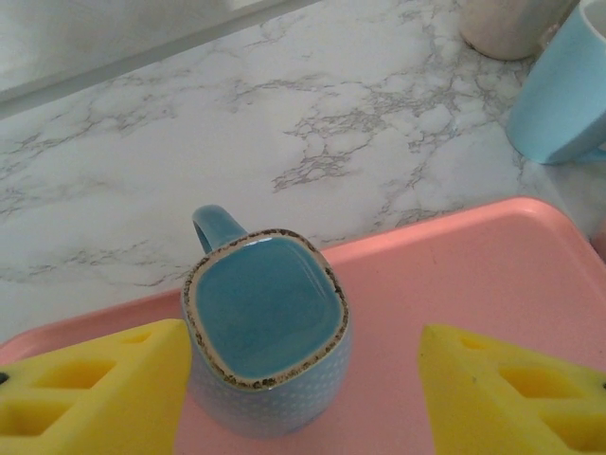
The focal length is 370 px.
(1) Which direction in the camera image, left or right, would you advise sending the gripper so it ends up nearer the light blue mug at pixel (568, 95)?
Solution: right
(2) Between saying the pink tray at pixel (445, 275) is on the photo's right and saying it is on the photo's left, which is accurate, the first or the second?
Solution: the first
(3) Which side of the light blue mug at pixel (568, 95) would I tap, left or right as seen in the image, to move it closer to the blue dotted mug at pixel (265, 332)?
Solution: right
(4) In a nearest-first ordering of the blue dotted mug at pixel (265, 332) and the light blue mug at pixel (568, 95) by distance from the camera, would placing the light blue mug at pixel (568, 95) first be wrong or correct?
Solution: wrong
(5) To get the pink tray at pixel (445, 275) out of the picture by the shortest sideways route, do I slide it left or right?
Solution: right
